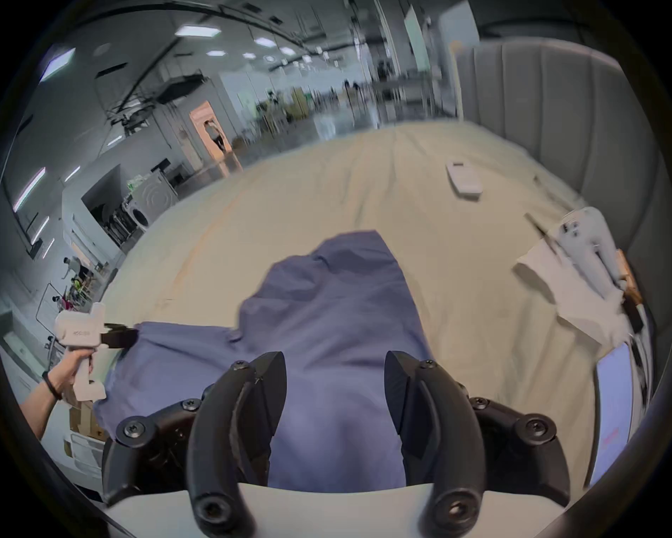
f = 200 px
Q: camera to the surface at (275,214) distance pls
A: roughly 401 mm
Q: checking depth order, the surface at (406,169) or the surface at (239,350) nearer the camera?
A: the surface at (239,350)
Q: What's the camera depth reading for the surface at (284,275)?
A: roughly 255 mm
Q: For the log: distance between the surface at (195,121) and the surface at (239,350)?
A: roughly 8105 mm
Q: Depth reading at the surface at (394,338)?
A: roughly 175 mm
